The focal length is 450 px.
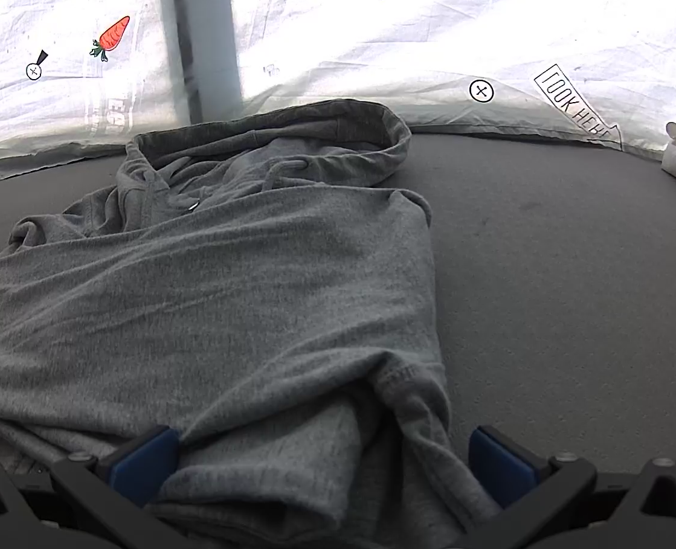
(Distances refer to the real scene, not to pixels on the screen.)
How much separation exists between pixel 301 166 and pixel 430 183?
116 millimetres

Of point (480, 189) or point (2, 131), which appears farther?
point (2, 131)

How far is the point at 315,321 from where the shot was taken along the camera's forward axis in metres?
0.168

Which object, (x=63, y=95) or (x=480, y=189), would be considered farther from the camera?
(x=63, y=95)

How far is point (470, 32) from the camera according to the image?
0.437 m

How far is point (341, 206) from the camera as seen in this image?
0.237 meters

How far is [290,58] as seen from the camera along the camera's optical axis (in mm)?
462

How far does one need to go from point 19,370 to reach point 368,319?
5.68 inches

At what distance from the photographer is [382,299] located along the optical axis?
172 mm

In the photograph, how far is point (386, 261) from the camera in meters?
0.200

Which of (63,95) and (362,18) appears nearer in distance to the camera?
(362,18)

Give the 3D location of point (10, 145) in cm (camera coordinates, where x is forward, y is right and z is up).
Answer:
(53.2, -49.2, 21.2)

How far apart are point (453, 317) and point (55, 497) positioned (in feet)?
0.600

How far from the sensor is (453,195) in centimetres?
33.2

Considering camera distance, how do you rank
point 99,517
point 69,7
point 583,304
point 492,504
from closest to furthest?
point 99,517 < point 492,504 < point 583,304 < point 69,7

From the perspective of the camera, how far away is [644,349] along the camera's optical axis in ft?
0.605

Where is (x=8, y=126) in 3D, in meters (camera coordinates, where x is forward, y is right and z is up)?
(0.513, -0.484, 0.237)

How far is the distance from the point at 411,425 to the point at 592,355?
120 millimetres

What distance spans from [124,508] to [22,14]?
0.645 m

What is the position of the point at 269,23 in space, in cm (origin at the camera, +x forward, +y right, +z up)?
(42.9, -7.2, 27.3)

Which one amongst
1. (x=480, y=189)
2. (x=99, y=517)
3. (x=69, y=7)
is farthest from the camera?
(x=69, y=7)

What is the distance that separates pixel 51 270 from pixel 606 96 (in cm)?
59.1

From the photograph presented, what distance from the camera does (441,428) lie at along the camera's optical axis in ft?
0.378
